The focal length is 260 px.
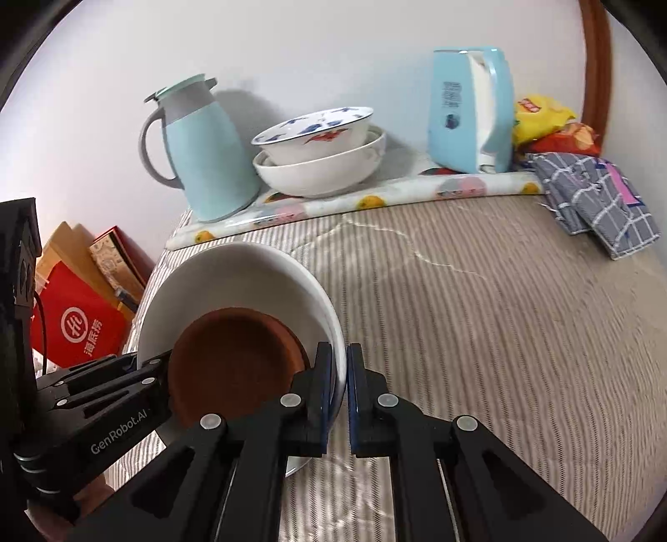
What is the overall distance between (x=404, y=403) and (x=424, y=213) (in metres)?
0.27

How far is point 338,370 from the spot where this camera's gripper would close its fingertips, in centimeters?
2.9

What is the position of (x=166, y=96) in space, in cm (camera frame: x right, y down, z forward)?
(-23.9, -26.0, 22.1)

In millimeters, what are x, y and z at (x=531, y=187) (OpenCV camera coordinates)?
(280, -141, 276)

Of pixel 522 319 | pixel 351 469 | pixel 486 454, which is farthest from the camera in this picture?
pixel 522 319

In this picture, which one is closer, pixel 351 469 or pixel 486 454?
pixel 486 454

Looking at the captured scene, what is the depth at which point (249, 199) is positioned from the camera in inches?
15.17

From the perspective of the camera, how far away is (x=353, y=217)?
12.56 inches

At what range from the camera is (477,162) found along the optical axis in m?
0.30

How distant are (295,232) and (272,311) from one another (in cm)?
19.5

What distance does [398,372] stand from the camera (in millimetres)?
197

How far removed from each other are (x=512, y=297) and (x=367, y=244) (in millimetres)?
168

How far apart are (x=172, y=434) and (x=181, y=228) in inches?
15.88

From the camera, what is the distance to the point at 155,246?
0.57m

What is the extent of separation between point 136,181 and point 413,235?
58.8cm

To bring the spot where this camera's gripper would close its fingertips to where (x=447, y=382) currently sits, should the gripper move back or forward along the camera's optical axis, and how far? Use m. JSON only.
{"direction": "forward", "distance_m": 0.054}

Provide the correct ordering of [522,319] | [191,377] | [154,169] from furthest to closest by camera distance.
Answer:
[154,169]
[522,319]
[191,377]

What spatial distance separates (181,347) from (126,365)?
0.176ft

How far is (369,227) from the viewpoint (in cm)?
30.5

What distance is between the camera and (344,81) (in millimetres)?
332

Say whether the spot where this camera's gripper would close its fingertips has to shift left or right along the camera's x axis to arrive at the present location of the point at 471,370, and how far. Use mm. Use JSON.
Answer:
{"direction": "right", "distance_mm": 108}

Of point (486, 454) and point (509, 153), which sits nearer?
point (486, 454)

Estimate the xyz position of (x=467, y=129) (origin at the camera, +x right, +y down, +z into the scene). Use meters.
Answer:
(0.177, -0.212, 0.273)

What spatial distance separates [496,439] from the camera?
55mm

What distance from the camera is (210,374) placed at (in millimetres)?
114

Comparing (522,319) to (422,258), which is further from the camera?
(422,258)

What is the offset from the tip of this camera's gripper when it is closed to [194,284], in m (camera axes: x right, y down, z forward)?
(-0.087, -0.037, 0.007)
